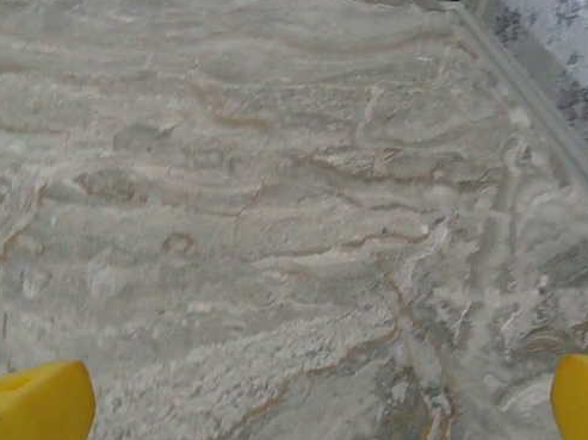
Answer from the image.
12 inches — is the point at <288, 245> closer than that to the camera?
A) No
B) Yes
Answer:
B
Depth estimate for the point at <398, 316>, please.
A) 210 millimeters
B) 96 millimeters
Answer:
A
